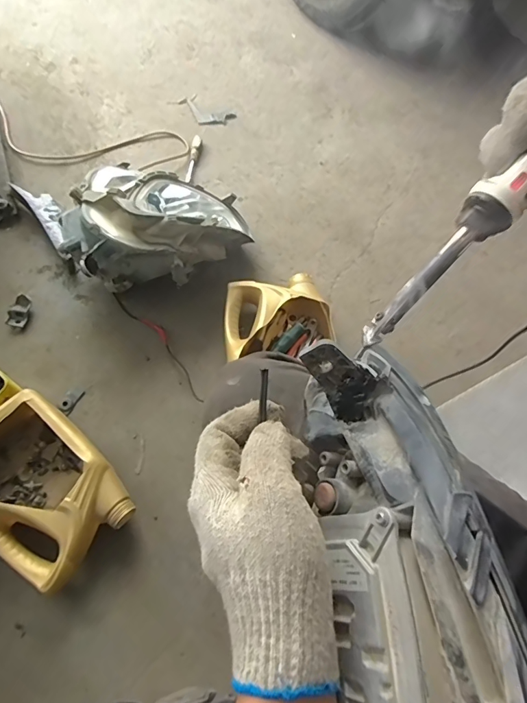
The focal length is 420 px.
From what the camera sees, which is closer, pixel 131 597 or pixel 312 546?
pixel 312 546

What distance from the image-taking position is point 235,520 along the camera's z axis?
20.7 cm

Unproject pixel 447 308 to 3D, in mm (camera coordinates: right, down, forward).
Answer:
(392, -88, 929)

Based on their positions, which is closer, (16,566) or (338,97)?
(16,566)

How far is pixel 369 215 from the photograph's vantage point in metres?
1.03

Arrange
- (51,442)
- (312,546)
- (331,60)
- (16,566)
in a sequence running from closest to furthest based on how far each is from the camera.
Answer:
(312,546)
(16,566)
(51,442)
(331,60)

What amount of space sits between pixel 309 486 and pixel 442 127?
1.15m

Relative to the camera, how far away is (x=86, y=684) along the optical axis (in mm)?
561

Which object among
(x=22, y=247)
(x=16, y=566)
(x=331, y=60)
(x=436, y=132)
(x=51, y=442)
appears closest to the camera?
(x=16, y=566)

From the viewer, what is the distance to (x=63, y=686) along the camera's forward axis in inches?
22.03

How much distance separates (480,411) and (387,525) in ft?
2.25

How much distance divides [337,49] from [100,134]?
28.87 inches

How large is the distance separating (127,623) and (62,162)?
3.538 ft

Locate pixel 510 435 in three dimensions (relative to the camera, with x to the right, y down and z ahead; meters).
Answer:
(0.455, 0.158, 0.797)

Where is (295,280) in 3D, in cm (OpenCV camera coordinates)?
(6.3, -14.3, 87.3)

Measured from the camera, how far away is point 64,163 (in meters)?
1.09

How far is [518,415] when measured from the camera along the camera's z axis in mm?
815

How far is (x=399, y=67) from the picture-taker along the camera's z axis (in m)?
1.27

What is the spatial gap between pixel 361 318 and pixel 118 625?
2.345 ft

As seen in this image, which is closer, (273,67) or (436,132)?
(436,132)

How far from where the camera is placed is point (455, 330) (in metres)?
0.91

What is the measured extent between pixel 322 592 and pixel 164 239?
0.70 meters

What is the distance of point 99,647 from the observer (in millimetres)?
598
